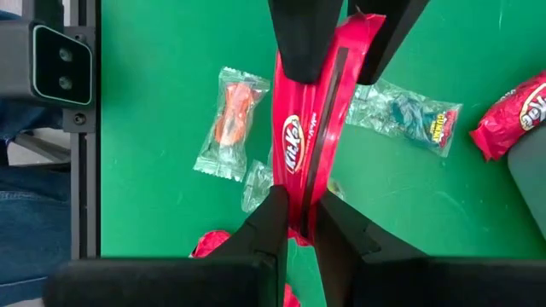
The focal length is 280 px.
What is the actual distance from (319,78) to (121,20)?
19.2cm

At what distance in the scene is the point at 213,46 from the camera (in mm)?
204

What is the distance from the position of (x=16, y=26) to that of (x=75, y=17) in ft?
0.199

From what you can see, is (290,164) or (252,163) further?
(252,163)

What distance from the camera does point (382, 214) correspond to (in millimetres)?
203

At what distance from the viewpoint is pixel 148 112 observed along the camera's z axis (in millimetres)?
207

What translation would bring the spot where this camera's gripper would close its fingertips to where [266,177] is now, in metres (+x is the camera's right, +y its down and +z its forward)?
(-0.014, -0.001, 0.087)

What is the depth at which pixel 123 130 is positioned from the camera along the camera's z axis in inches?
8.19

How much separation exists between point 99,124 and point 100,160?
28 millimetres

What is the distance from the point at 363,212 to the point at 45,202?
42.9 centimetres

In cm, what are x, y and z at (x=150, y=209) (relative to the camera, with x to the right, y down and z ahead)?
(-9.2, 4.3, 20.9)

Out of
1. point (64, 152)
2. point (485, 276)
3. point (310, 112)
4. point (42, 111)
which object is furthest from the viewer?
point (64, 152)

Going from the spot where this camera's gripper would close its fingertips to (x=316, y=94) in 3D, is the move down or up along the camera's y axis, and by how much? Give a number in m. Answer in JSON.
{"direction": "up", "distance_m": 0.037}

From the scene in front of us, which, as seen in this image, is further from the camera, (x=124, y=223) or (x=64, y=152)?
(x=64, y=152)

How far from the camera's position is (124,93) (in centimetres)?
20.7

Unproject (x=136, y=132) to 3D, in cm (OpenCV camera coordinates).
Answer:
(-10.3, -1.5, 20.8)

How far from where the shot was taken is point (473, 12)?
19.7 cm

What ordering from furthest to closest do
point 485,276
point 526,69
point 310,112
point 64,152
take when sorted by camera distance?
1. point 64,152
2. point 526,69
3. point 310,112
4. point 485,276

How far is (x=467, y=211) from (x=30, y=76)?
0.297 meters

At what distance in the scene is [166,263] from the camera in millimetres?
34

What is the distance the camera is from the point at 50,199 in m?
0.397

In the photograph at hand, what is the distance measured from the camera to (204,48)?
0.669 ft

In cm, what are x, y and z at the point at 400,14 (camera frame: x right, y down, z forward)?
(4.1, -4.4, 8.8)

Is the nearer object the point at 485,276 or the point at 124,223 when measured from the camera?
the point at 485,276

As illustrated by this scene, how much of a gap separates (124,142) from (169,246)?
0.281ft

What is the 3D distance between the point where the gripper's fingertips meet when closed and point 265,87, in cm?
11.2

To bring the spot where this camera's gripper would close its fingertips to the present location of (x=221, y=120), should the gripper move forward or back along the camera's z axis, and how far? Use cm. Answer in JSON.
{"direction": "forward", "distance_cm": 8.5}
